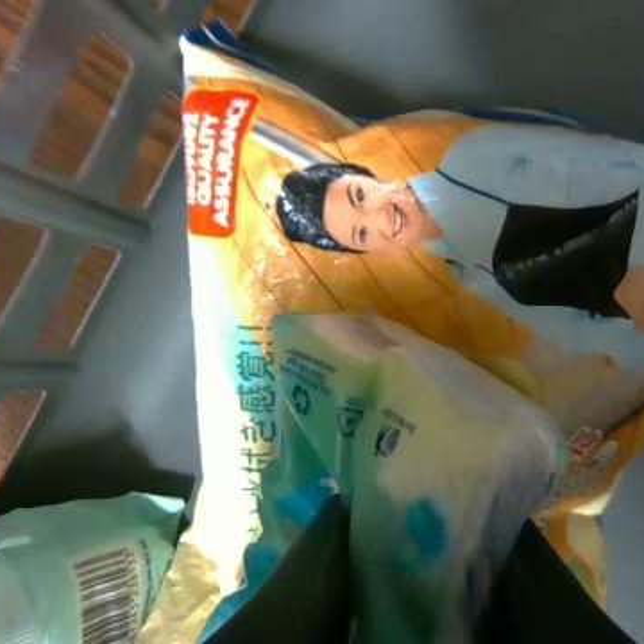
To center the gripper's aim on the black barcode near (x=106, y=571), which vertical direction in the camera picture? Direction: down.
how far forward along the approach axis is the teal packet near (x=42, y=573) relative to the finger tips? Roughly 1.1 cm.
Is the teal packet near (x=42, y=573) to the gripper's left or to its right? Left, that's it.
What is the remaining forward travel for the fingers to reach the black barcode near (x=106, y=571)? 1.9 cm from the fingertips.
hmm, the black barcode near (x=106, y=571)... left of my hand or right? Left!
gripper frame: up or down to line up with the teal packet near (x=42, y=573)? You'd move down.
